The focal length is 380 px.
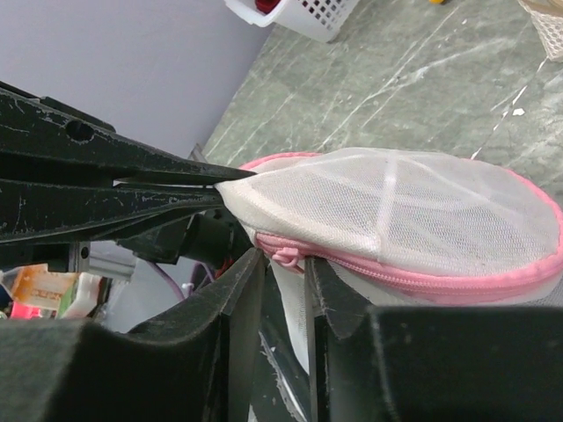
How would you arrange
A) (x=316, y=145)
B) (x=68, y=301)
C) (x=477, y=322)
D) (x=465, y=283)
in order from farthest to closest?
(x=68, y=301), (x=316, y=145), (x=465, y=283), (x=477, y=322)

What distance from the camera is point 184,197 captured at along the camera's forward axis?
166 millimetres

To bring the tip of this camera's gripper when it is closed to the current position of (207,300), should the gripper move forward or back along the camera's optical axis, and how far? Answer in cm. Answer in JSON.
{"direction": "back", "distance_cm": 5.7}

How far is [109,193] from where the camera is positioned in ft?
0.49

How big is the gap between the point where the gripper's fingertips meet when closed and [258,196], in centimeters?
2.6

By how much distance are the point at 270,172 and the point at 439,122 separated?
0.802 ft

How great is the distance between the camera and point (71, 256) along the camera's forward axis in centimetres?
19.2

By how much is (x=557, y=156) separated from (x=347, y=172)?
0.20 m

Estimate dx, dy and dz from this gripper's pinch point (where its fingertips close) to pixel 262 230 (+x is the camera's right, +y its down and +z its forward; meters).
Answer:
(-0.008, -0.010, -0.003)

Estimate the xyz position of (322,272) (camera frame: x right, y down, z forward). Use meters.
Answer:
(0.012, 0.018, 0.111)

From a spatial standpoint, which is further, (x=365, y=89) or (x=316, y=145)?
(x=316, y=145)

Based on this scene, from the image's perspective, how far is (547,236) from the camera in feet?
0.44

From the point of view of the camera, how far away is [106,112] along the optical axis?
67.6 cm

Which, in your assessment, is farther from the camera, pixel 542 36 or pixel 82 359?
pixel 542 36

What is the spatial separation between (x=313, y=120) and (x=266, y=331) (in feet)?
0.88

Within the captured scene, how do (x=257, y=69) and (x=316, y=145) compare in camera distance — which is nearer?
(x=316, y=145)

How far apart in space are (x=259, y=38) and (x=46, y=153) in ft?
2.13

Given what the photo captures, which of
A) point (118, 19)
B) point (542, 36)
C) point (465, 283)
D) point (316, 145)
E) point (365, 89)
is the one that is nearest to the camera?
point (465, 283)

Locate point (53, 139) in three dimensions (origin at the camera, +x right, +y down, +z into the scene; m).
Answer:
(-0.080, -0.025, 0.136)

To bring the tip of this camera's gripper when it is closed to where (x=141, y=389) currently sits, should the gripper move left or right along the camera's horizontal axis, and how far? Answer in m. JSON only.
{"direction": "left", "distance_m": 0.018}

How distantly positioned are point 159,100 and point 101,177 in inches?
23.45

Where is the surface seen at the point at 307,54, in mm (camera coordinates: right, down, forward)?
(39, -234, 567)

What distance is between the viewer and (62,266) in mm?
191

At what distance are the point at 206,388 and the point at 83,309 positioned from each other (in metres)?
0.94

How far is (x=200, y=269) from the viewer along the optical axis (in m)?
0.58

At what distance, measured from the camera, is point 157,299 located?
67.8 centimetres

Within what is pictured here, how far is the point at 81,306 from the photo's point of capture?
87.1 cm
